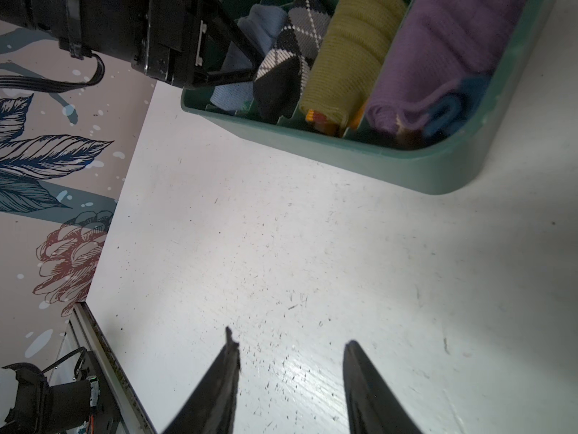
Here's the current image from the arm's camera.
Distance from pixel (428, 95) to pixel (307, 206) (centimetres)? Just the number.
13.9
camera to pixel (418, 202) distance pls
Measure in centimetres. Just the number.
17.8
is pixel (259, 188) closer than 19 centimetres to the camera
no
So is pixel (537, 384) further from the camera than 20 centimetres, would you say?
no
